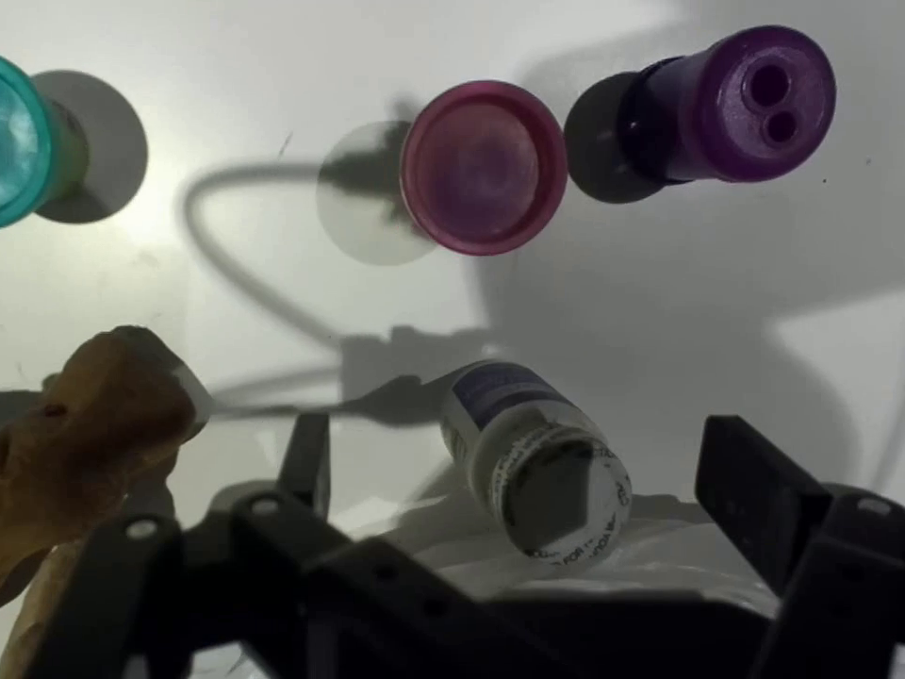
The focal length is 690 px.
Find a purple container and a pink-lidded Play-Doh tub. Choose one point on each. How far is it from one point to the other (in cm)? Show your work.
Purple container: pixel (728, 107), depth ≈ 20.7 cm
Pink-lidded Play-Doh tub: pixel (482, 168), depth ≈ 21.0 cm
Offset across the image ≈ 7.5 cm
Depth offset = 21.0 - 20.7 = 0.3 cm
Distance = √(offset across the image² + depth offset²) = √(7.5² + 0.3²) = 7.5 cm
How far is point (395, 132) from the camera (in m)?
0.255
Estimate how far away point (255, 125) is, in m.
0.249
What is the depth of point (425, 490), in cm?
28.9
